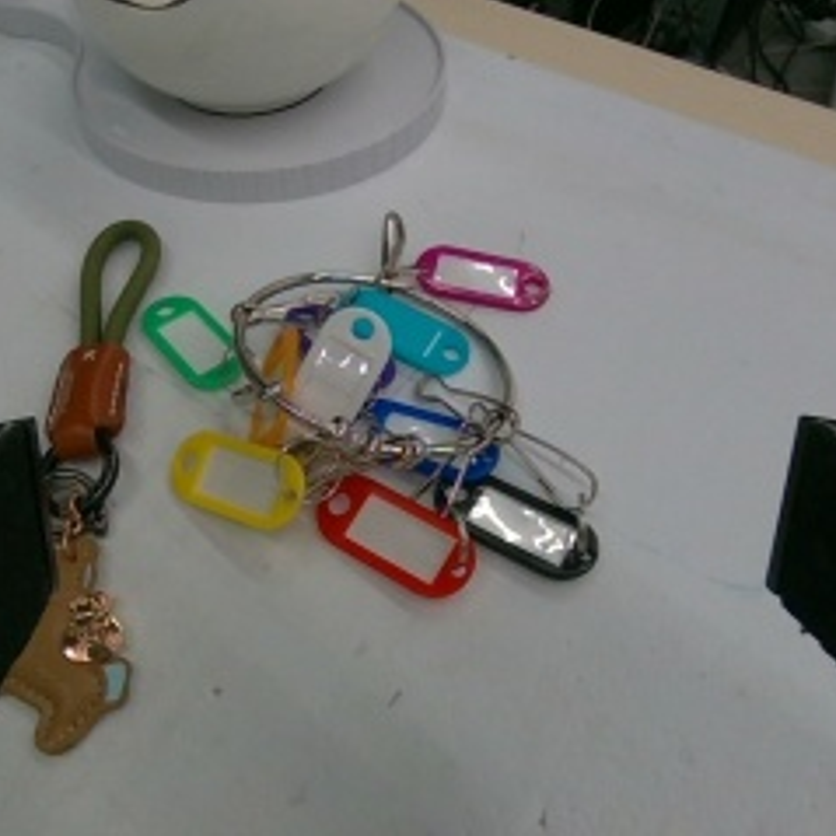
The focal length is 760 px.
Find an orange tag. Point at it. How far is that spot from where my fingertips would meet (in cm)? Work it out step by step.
Where the fingertips would meet: pixel (389, 459), depth ≈ 11.2 cm
Orange tag: pixel (89, 400), depth ≈ 23.2 cm
Ahead = object depth - fingertip depth = 23.2 - 11.2 = 12.0 cm
Right of the fingertips ≈ -8.2 cm
Down from the fingertips ≈ -1.1 cm
Total distance = √(ahead² + right² + down²) = √(12.0² + (-8.2)² + (-1.1)²) = 14.6 cm
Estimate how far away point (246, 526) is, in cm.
21.8
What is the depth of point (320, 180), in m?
0.30
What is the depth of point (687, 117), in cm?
33.4
